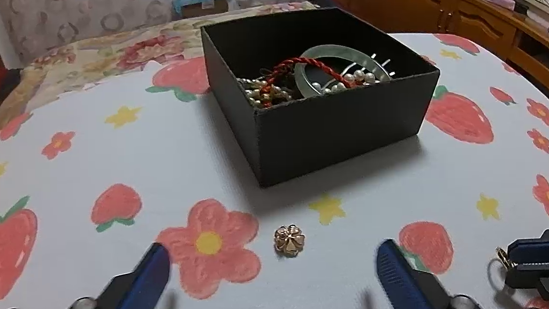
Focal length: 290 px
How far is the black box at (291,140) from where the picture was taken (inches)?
About 5.9 in
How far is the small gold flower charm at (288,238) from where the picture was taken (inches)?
About 5.7 in
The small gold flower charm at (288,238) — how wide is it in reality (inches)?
About 0.6 in
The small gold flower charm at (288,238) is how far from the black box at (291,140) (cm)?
About 5.0 cm
